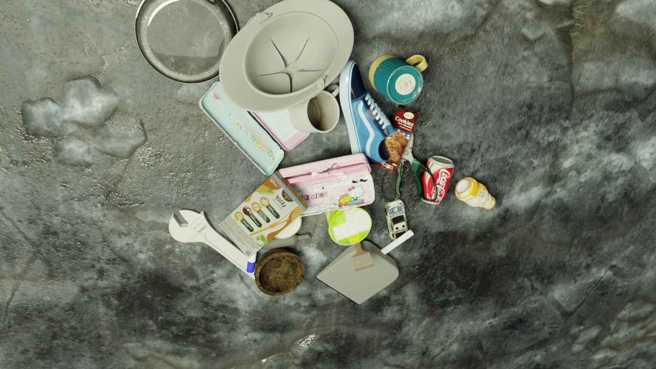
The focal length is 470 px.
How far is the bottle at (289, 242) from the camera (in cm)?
111.6
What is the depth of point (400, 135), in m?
1.04
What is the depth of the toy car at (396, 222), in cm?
116.3
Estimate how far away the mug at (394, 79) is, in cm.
96.4
